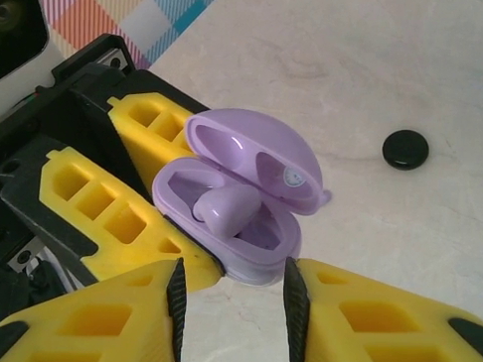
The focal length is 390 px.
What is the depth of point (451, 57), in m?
0.495
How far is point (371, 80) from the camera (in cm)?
52.7
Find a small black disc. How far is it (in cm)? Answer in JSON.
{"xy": [405, 149], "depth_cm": 44.1}
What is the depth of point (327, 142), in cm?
50.7
